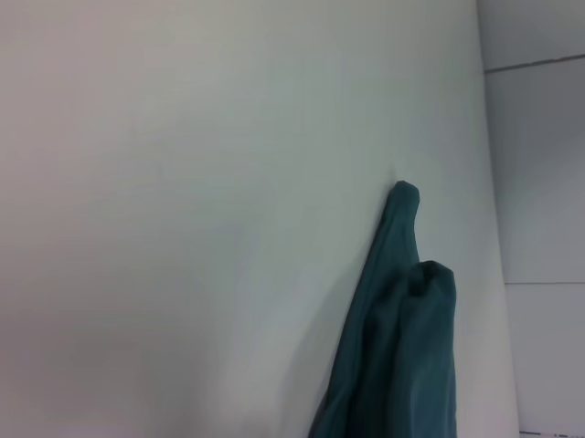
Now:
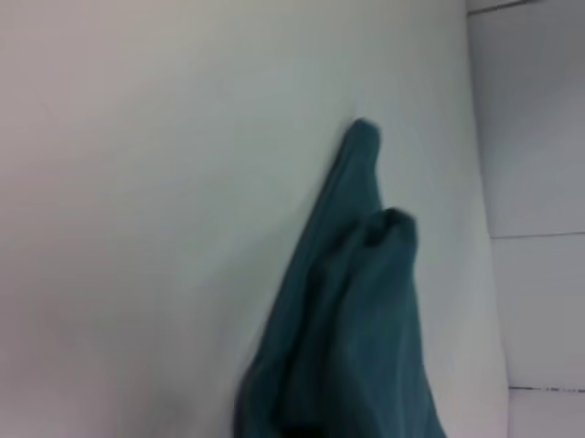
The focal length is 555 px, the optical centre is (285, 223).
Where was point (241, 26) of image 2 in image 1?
[318, 113]
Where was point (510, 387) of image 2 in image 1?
[521, 431]
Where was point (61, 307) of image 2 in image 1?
[207, 350]
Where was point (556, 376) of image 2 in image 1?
[567, 422]
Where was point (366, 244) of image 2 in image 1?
[409, 295]
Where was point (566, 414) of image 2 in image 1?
out of view
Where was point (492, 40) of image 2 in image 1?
[507, 97]
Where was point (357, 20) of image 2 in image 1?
[398, 93]
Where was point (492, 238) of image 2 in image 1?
[506, 284]
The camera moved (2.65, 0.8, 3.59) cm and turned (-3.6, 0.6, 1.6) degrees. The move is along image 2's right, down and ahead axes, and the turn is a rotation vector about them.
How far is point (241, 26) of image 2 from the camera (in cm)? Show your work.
Match in image 1: (318, 113)
Lens distortion: small
Corrected for the turn = (318, 113) rotated by (3.6, -0.6, -1.6) degrees = (309, 76)
Disparity in x = 309 - 241 = 68 px
Pixels from centre = 309 - 285 = 24 px
Depth = (focal length * move right - pixels from centre * move ahead) / disparity = (555 * 2.65 - 24 * 3.59) / 68 = (1470.75 - 86.16) / 68 = 1384.59 / 68 = 20.4 cm
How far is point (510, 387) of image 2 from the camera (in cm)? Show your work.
Match in image 1: (521, 431)
Lens distortion: small
Corrected for the turn = (521, 431) rotated by (3.6, -0.6, -1.6) degrees = (514, 385)
Disparity in x = 514 - 510 = 4 px, too small to triangulate
Depth ≈ 116.4 cm
